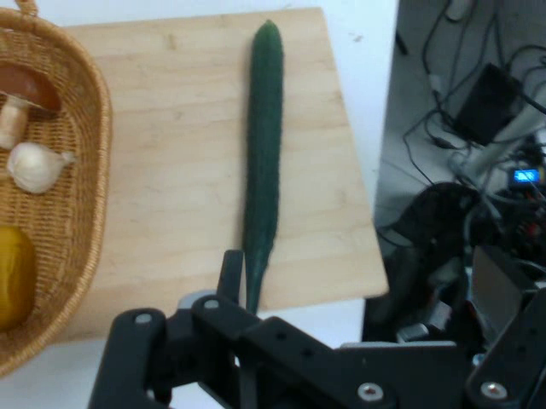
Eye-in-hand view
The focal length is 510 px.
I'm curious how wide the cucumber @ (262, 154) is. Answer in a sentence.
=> I'd say 1.4 inches.
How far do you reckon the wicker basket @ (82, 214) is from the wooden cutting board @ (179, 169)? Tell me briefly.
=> 4.2 inches
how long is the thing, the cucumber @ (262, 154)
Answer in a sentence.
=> It comes to about 12.9 inches.
